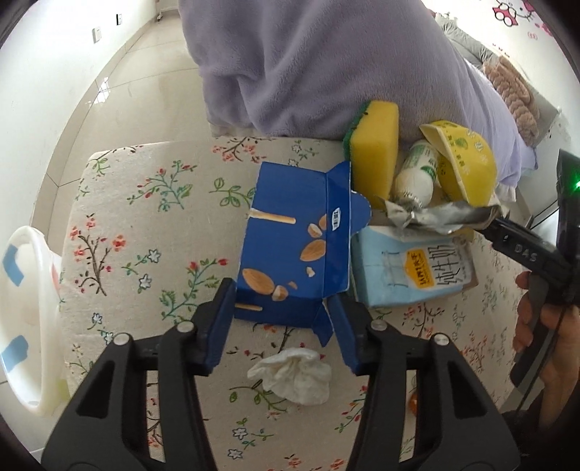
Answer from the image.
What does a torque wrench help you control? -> How tightly a bolt is turned
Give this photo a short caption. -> Gripper over empty packaging on a floral cloth
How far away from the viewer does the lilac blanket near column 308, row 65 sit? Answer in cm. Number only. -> 15.1
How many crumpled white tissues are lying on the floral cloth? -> There is one crumpled white tissue.
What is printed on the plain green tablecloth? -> It's not plain green; it's pale with a floral print.
